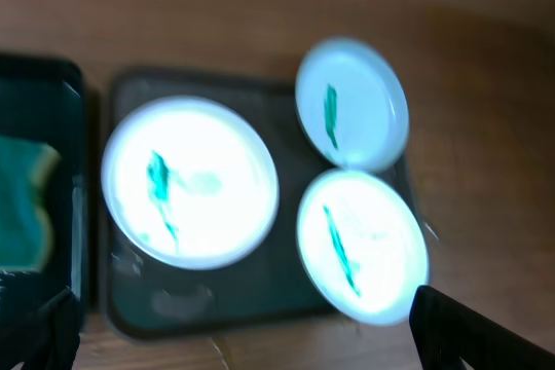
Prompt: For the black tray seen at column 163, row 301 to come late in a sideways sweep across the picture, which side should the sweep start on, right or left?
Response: Right

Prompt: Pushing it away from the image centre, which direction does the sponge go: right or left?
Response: Left

